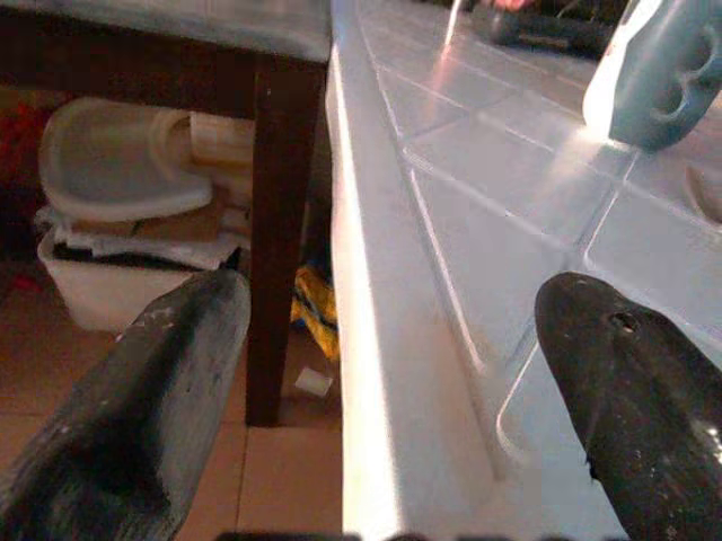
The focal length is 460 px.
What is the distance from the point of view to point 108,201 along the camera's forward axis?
0.82 metres

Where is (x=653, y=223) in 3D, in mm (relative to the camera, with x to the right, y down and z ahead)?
(151, -23, 238)

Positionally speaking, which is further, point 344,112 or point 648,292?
point 344,112

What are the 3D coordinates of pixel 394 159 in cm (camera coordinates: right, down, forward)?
(1.5, -5.5, 23.3)

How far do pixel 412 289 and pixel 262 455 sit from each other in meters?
0.77

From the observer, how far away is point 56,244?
31.75 inches

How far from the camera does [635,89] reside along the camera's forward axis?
0.30 metres

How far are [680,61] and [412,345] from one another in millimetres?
276

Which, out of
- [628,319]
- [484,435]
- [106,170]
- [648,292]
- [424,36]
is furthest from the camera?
[106,170]

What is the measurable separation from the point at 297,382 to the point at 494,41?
0.70m

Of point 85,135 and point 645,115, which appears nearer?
point 645,115

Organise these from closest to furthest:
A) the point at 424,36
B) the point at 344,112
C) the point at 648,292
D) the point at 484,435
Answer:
the point at 484,435 → the point at 648,292 → the point at 344,112 → the point at 424,36

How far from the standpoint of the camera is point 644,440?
0.217 ft

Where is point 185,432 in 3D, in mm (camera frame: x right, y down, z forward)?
(-27, 25, 69)

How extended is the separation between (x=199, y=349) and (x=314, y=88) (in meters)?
0.40

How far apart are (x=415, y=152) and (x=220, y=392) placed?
186mm

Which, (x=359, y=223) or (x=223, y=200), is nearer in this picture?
(x=359, y=223)

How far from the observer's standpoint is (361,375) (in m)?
0.14

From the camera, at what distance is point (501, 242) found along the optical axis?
0.19 metres

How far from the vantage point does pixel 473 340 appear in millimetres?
142

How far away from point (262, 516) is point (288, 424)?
166 mm

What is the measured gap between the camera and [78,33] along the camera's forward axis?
0.38 m

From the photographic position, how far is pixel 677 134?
1.050 feet
